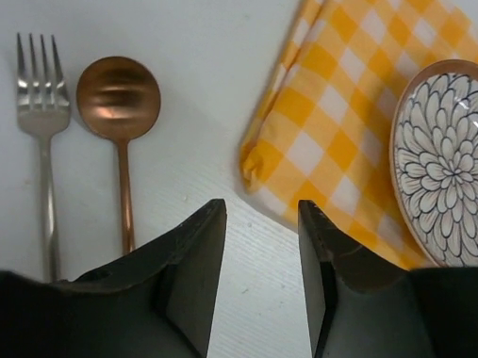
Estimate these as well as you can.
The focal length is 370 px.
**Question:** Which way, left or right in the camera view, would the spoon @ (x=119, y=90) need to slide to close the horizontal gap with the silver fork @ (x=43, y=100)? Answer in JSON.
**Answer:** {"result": "left"}

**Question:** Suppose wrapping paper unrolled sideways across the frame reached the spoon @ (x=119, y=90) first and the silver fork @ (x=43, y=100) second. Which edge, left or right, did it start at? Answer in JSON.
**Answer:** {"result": "right"}

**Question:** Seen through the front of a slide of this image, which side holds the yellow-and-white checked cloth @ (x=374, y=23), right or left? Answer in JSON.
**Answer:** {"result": "right"}

